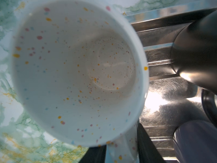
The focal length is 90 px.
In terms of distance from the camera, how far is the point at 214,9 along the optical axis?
0.088m

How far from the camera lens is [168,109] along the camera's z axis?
0.143m

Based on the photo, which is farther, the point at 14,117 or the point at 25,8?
the point at 14,117

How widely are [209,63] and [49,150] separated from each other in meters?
0.311

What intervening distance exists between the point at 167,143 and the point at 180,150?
0.117ft

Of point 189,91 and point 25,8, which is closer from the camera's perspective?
point 189,91

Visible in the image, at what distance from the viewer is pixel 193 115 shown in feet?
0.443

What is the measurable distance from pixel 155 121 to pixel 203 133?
63 millimetres

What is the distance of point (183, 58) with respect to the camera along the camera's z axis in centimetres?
9.2

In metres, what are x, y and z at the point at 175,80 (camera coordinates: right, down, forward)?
(0.105, -0.001, 0.129)

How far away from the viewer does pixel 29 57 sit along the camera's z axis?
0.231 ft

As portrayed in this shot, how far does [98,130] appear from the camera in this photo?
73 mm

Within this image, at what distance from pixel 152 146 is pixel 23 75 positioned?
101 mm

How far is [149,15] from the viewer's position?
0.107 m

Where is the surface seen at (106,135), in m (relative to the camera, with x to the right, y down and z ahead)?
(-0.001, 0.035, 0.066)

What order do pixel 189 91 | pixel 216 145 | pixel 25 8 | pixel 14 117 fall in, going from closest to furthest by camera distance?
pixel 216 145, pixel 189 91, pixel 25 8, pixel 14 117

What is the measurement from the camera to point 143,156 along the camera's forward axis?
6.6 cm

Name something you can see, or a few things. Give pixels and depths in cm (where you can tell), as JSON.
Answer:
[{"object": "white speckled mug", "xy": [76, 67]}, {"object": "black mug", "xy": [211, 56], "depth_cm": 5.7}, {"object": "tray", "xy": [159, 67], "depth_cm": 13.0}]
